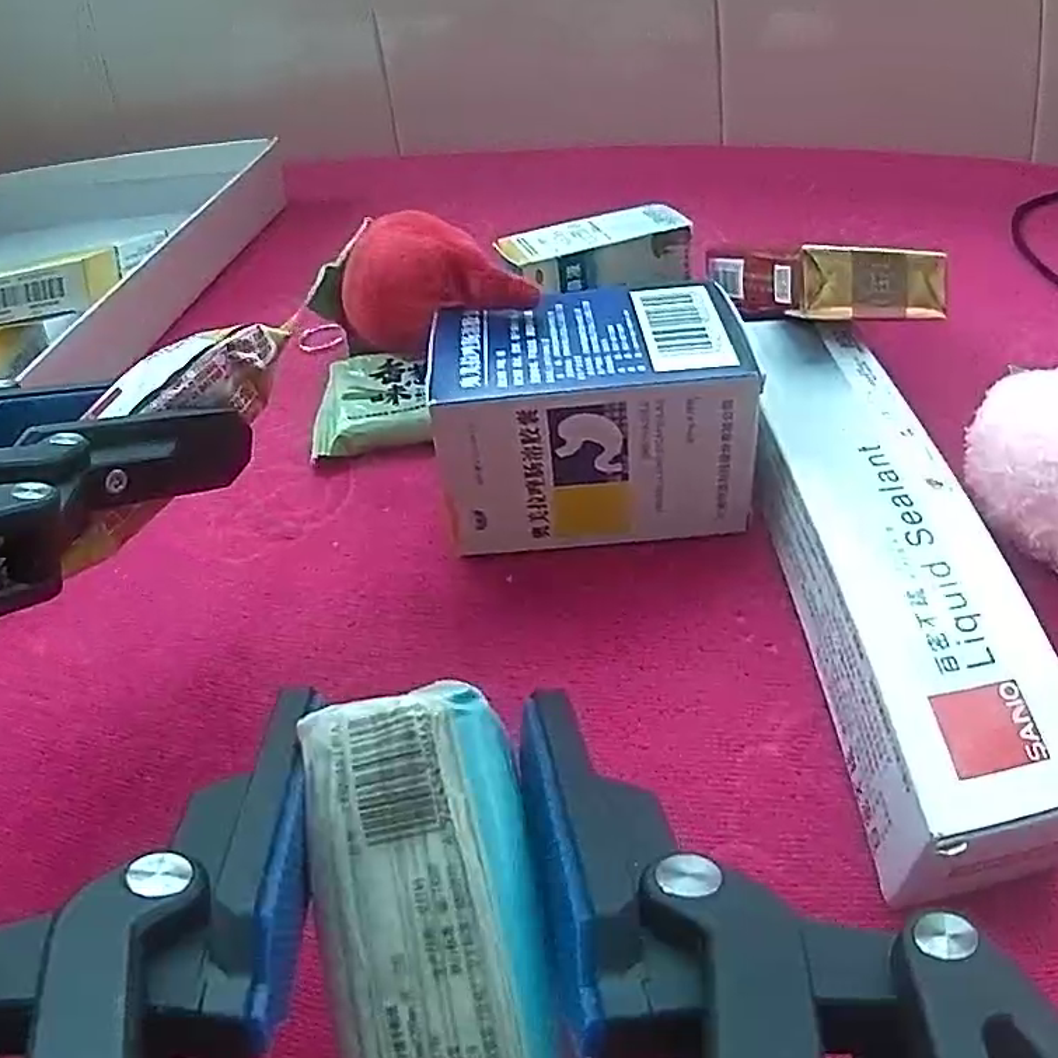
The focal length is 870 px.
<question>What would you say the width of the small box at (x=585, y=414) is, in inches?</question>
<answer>That'd be about 3.1 inches.</answer>
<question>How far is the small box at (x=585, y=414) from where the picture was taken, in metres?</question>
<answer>It's 0.200 metres away.</answer>
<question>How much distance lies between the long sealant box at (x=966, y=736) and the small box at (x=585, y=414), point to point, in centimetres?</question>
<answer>Best guess: 11.2 centimetres.</answer>
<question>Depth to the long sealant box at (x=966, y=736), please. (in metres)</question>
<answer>0.131 metres, roughly.</answer>
